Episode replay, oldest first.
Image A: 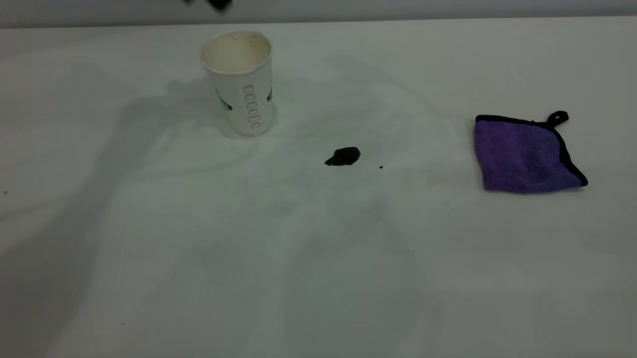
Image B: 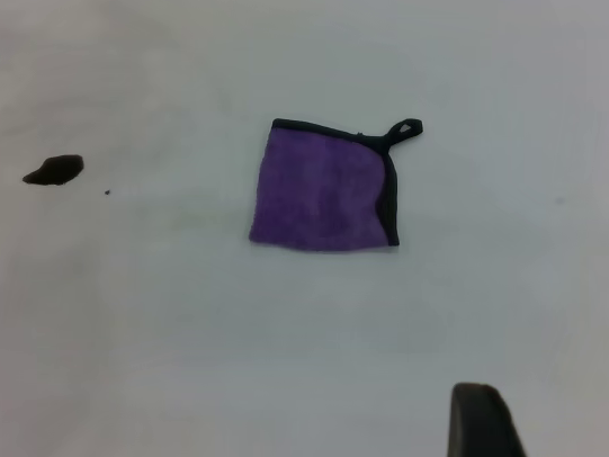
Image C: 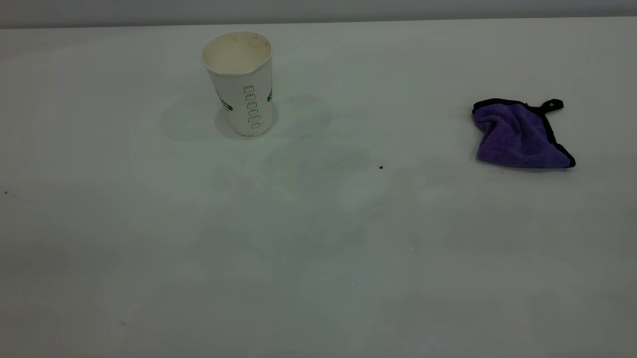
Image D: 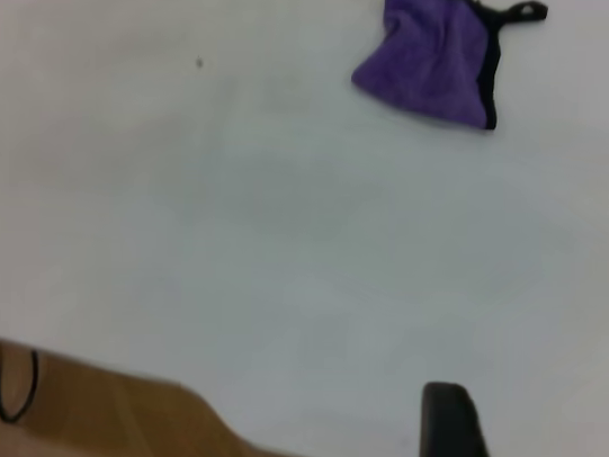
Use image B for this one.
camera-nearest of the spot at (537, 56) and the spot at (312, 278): The spot at (312, 278)
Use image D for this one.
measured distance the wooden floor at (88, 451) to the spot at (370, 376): 27.3 in
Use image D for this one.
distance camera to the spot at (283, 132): 20.7 in
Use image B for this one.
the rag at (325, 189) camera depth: 22.3 in
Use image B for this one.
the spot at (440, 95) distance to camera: 24.4 in
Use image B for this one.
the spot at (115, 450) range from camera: 18.3 in
